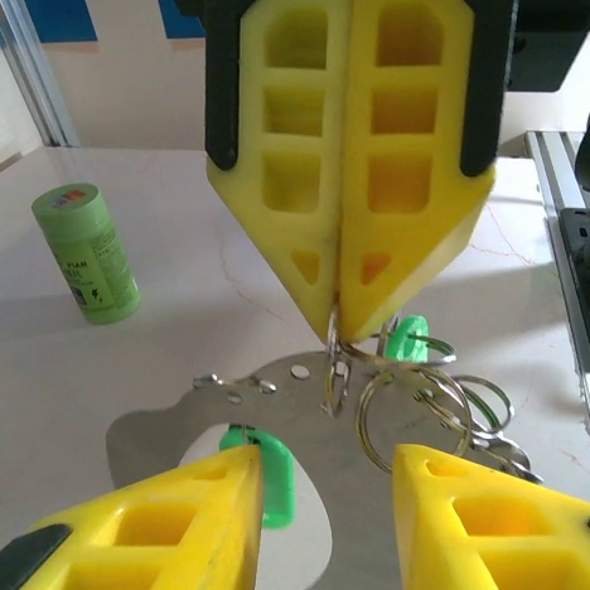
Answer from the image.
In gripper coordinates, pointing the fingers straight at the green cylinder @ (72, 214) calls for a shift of 180 mm to the left and 35 mm down.
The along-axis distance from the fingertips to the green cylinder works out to 271 mm.
